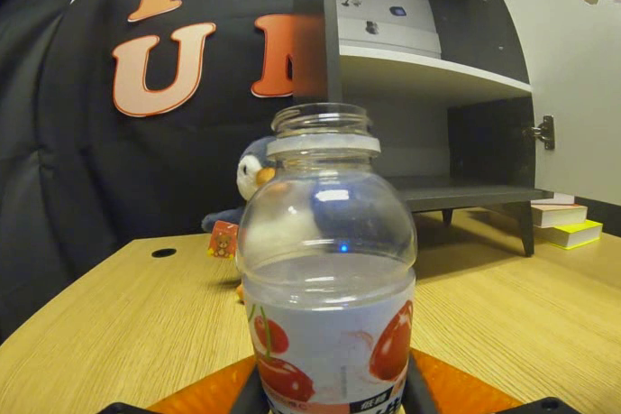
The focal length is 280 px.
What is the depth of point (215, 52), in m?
0.573
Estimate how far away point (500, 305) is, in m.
0.299
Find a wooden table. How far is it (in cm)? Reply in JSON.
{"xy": [116, 338], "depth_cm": 23.8}
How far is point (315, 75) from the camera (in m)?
0.321
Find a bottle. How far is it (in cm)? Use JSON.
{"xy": [328, 301], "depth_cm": 8.1}
